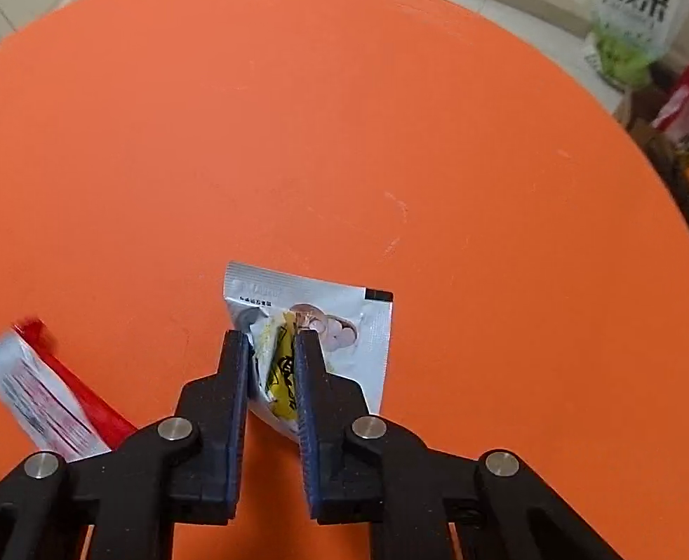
In this photo, of the surface at (x=297, y=350) and the surface at (x=484, y=142), the more distant one is the surface at (x=484, y=142).
The distance from the surface at (x=122, y=317) to the surface at (x=189, y=507) is 9.1 cm.
The distance from the camera to the surface at (x=17, y=532) is 4.5 cm.
The estimated depth of the surface at (x=189, y=507) from the camera is 6.5 cm.
The surface at (x=17, y=532) and the surface at (x=387, y=157) sit about 15.3 cm from each other.
The image puts the surface at (x=559, y=129) at a depth of 15.9 cm.
The surface at (x=122, y=317) sits 13.6 cm from the camera.
The z-distance from the camera to the surface at (x=387, y=157) is 15.4 cm.
